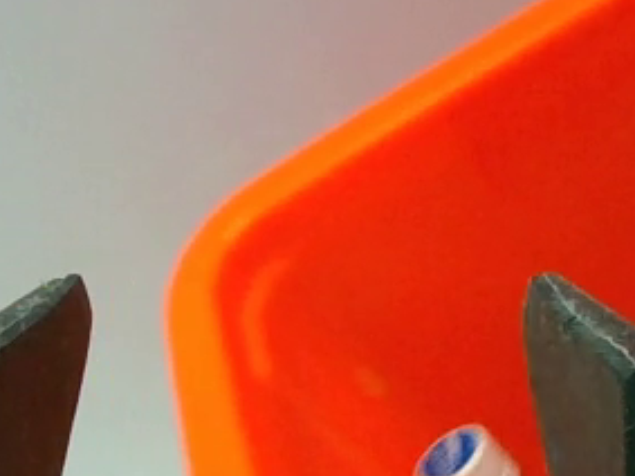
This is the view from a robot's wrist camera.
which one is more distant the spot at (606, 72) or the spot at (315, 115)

spot at (315, 115)

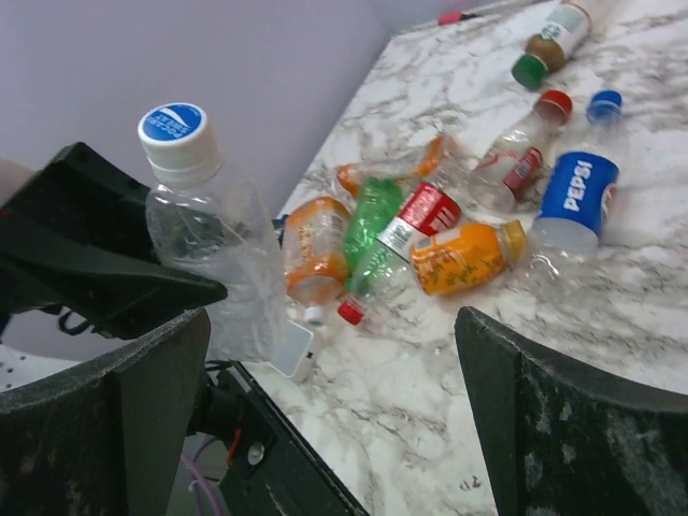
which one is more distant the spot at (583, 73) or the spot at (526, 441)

spot at (583, 73)

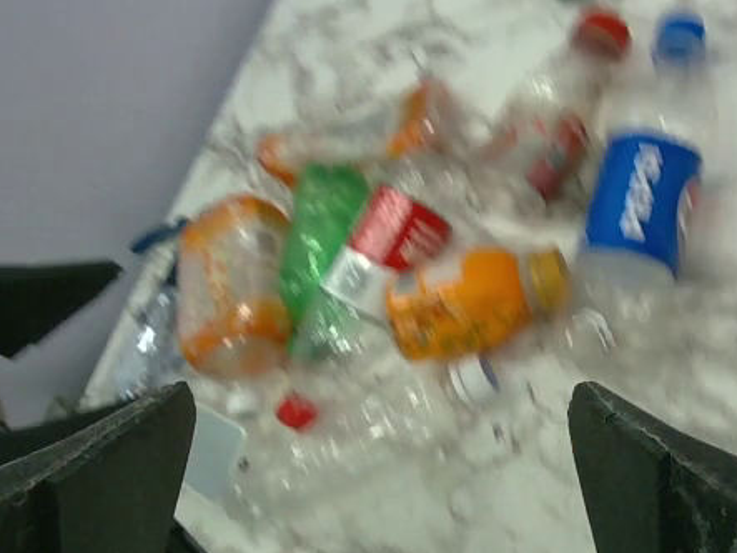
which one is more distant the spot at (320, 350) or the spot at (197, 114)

spot at (197, 114)

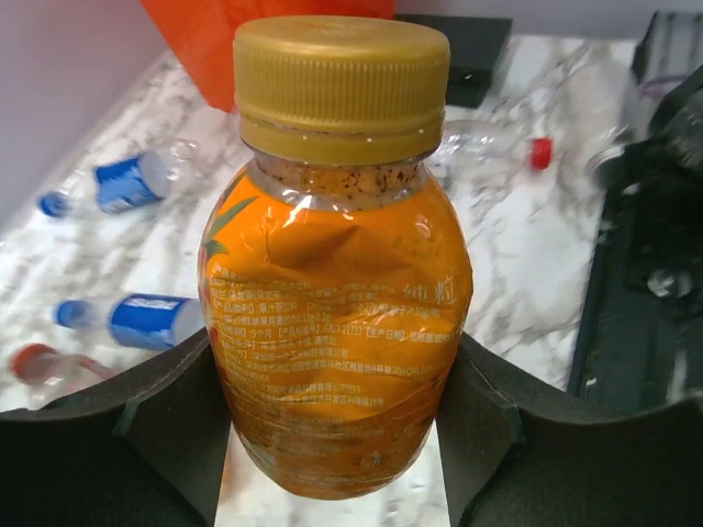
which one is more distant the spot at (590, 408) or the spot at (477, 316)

spot at (477, 316)

